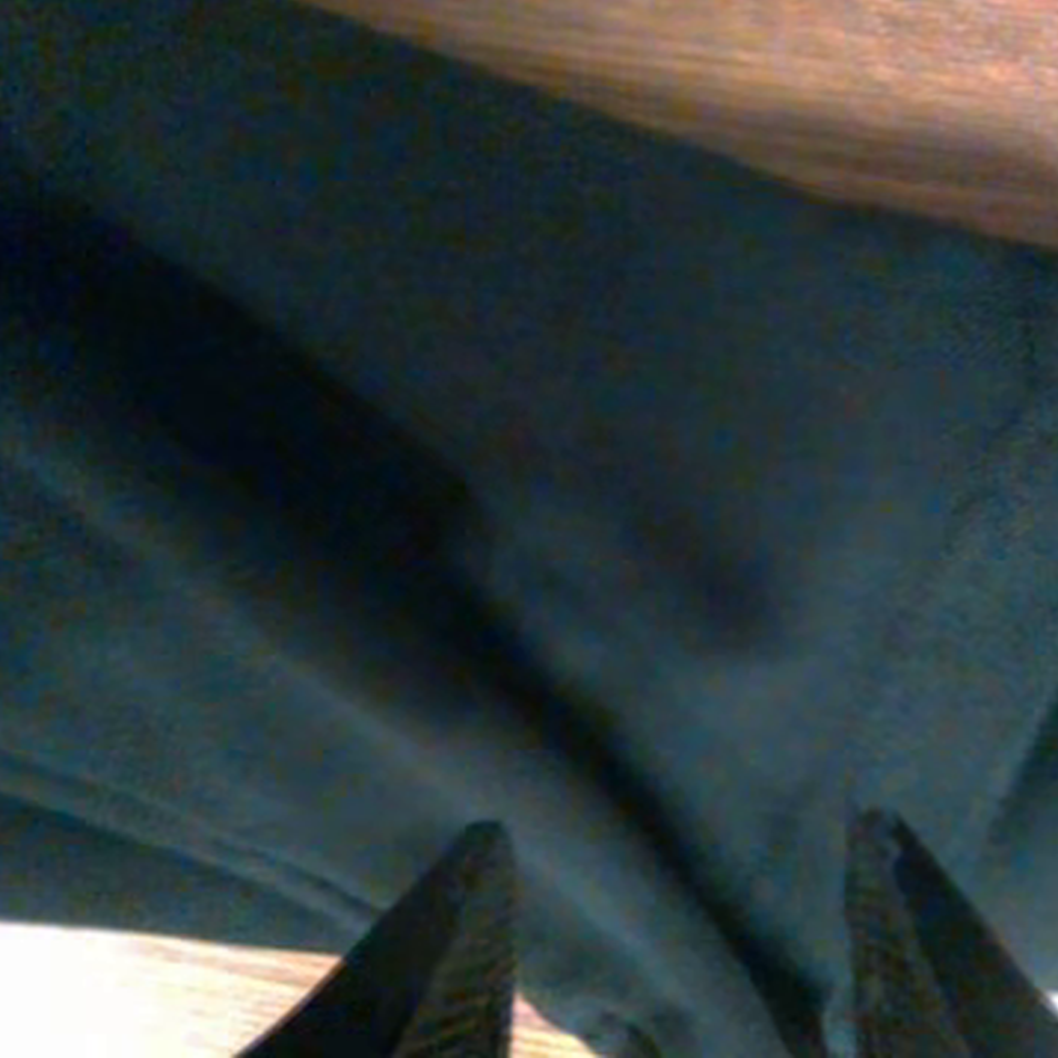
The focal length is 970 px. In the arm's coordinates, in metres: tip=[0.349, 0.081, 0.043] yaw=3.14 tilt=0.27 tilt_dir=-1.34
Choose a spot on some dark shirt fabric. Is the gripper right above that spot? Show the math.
Dark shirt fabric: at (374, 466)
Where the gripper would land: (666, 713)
Error right in the picture ≈ -0.042 m
Error up in the picture ≈ 0.035 m
Picture right, in the arm's axes = (cos(yaw), sin(yaw)) = (cos(3.14), sin(3.14)) = (-1.000, 0.002)
Picture up, in the arm's axes = (-sin(yaw), cos(yaw)) = (-0.002, -1.000)
Move = error right * picture right + error up * picture up = -0.042 * (-1.000, 0.002) + 0.035 * (-0.002, -1.000) = (0.042, -0.035) m
Target = tip + move = (0.349, 0.081) + (0.042, -0.035) = (0.391, 0.046) m
Length of the move = sqrt(0.042^2 + (-0.035)^2) = 0.055 m
Lined up (within 0.02 m)? 0.055 >= 0.02, so no
